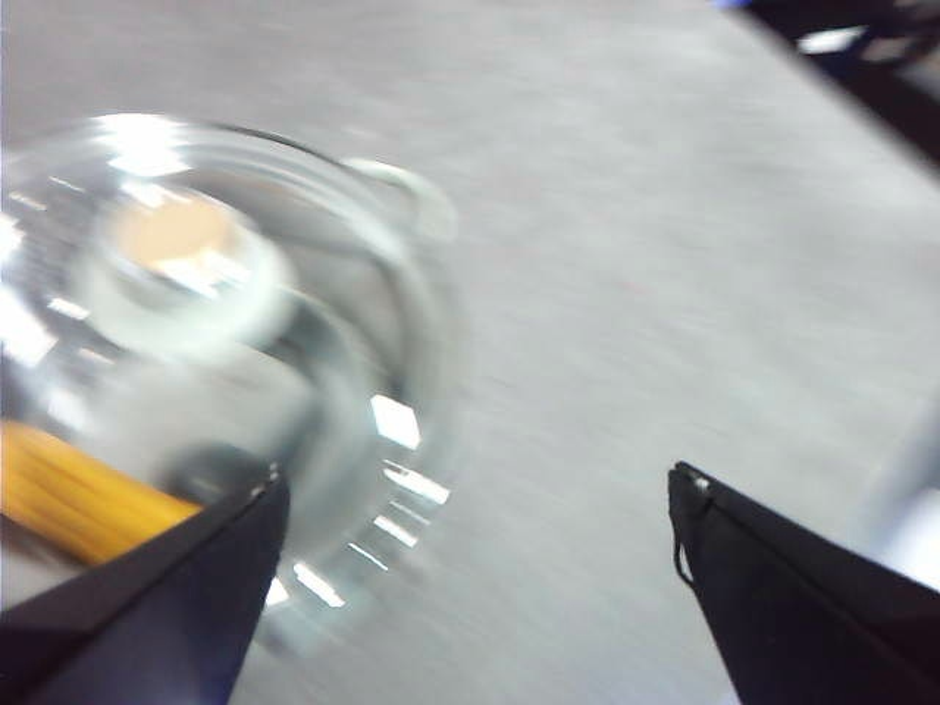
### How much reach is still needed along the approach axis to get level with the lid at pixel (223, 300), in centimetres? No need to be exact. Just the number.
13

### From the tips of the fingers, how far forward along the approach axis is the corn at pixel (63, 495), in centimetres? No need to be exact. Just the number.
13

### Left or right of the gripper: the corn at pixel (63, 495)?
left

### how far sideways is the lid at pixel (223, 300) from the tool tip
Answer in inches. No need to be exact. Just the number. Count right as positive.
-4

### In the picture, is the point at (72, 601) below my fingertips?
yes

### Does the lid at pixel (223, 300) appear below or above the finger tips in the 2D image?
above

